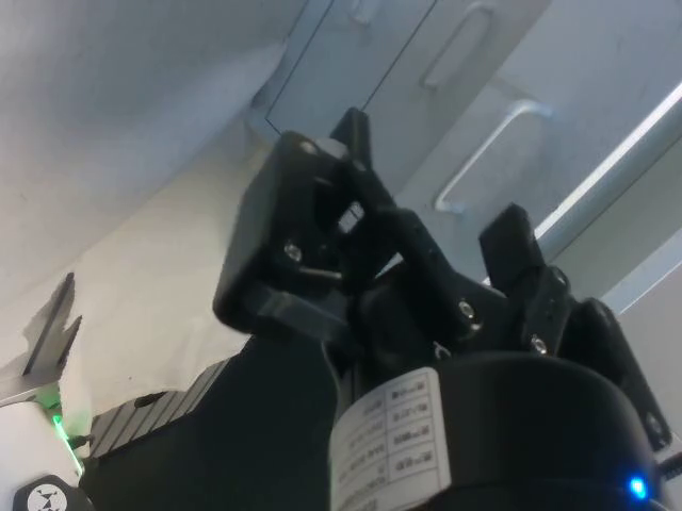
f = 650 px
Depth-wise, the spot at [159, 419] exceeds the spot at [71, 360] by 454 mm.
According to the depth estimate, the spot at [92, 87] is 457 mm from the camera.
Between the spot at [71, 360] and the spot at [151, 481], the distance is 549 mm.
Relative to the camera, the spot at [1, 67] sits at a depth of 397 mm.
